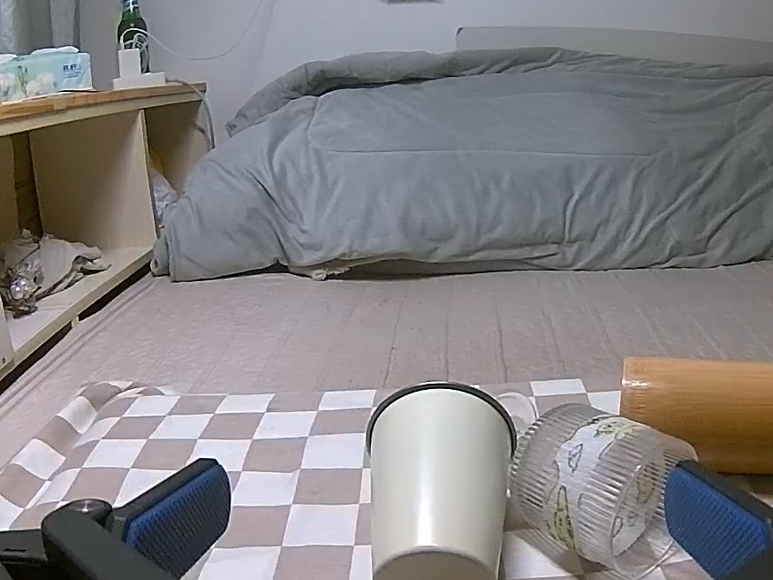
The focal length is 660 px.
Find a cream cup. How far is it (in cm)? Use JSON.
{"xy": [436, 507], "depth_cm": 29.4}
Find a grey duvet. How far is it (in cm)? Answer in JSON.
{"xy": [609, 171], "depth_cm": 107.5}
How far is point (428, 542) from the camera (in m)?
0.274
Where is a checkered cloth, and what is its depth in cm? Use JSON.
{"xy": [308, 462], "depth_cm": 42.3}
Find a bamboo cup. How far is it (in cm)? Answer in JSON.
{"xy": [719, 414], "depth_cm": 36.2}
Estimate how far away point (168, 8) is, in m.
1.283
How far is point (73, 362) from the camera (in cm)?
69.8
